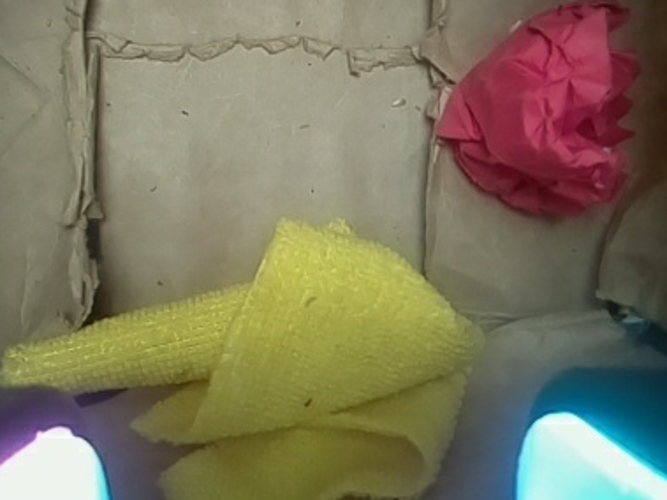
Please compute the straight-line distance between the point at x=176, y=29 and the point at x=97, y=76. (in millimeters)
28 mm

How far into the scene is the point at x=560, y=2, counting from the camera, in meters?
0.174 m

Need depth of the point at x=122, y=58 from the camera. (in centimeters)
16.8 cm

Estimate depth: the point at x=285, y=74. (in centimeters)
17.8 cm

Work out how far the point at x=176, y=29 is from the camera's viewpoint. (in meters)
0.171 m

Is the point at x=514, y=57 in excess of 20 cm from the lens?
No

